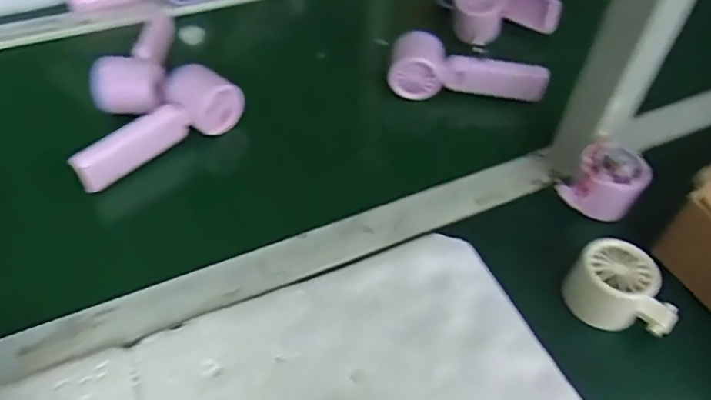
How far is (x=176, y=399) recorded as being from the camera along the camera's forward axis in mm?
365

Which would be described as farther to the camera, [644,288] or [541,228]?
[541,228]

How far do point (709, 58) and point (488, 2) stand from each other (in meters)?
0.278

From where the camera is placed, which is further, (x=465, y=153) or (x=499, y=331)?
(x=465, y=153)

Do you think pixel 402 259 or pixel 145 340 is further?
pixel 402 259

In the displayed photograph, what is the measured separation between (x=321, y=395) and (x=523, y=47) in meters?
0.520

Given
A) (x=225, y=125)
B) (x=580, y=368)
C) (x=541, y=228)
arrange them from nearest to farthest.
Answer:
1. (x=580, y=368)
2. (x=541, y=228)
3. (x=225, y=125)

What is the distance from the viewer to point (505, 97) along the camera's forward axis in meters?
0.608

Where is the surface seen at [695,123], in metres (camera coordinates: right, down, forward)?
(0.527, -0.118, 0.848)

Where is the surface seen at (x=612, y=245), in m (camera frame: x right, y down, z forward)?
(0.197, 0.035, 0.421)

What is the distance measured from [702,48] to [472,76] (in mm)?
292

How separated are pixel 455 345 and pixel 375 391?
0.070 metres

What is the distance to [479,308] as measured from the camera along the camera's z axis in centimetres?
41.8

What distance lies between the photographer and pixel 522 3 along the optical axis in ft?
2.223

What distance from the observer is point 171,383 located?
37.2 cm

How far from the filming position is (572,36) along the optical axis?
103.0cm

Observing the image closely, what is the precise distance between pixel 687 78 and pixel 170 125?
2.236 ft

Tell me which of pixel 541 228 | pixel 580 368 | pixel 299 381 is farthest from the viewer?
pixel 541 228

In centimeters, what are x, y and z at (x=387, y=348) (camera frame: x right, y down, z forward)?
(2.4, 10.9, 40.3)

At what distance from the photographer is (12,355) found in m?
0.390

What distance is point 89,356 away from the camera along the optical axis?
38.1cm

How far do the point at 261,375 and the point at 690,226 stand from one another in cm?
34.0

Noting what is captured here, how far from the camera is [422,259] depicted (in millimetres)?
452
